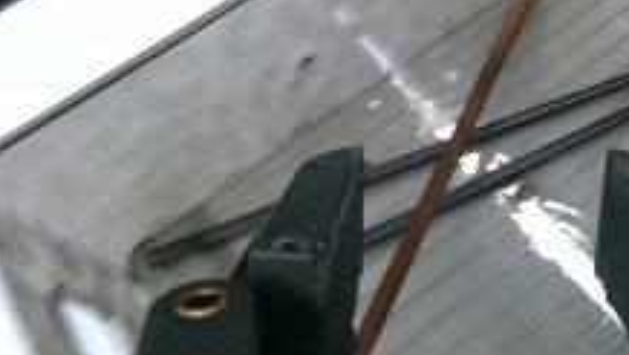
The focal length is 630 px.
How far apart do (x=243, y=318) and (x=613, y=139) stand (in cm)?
18.6

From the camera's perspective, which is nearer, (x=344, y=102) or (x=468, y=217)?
(x=468, y=217)

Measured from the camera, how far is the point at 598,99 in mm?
220

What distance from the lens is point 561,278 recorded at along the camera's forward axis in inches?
7.75

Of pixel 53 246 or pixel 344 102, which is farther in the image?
pixel 344 102

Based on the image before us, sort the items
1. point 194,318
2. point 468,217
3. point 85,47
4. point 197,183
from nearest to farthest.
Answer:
point 194,318
point 468,217
point 197,183
point 85,47

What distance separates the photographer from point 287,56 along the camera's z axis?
21.4 centimetres

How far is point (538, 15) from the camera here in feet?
0.795

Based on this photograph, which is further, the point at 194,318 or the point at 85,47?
the point at 85,47

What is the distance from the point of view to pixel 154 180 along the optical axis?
224 mm

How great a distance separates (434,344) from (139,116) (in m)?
0.115

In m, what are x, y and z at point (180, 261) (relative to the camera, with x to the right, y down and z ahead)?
(-0.046, 0.029, 0.234)

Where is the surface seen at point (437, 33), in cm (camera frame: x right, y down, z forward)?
(5.0, -5.8, 24.7)

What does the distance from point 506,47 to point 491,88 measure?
0.78 inches

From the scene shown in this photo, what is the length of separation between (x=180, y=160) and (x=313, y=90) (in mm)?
53

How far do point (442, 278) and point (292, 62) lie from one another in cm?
8.9

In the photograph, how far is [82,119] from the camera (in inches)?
7.46

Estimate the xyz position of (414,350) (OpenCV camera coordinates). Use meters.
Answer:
(0.032, 0.055, 0.201)

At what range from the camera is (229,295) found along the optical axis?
72mm

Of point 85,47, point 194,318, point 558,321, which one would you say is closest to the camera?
point 194,318

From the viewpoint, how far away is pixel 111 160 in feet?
0.678

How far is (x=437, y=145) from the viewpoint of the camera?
0.743 ft

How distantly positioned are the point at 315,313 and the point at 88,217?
6.38 inches
